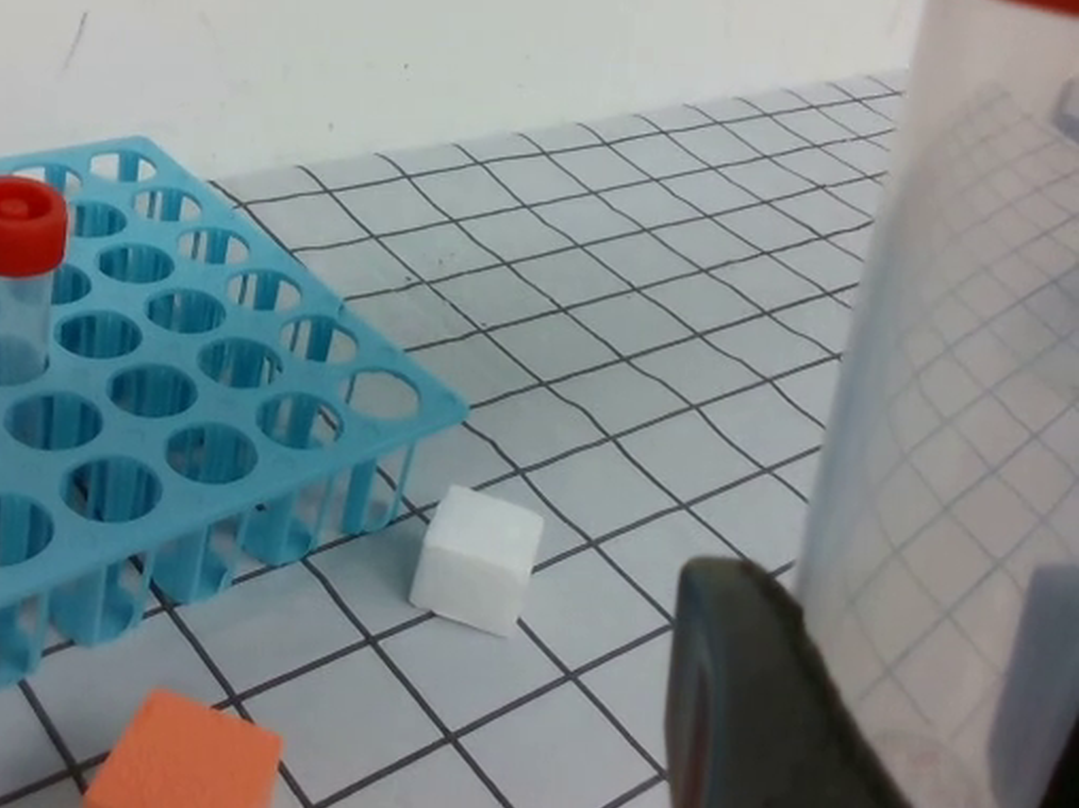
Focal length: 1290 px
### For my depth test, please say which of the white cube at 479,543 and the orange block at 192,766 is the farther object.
The more distant is the white cube.

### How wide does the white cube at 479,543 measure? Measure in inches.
Approximately 1.3in.

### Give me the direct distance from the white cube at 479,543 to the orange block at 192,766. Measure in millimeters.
That's roughly 127mm.

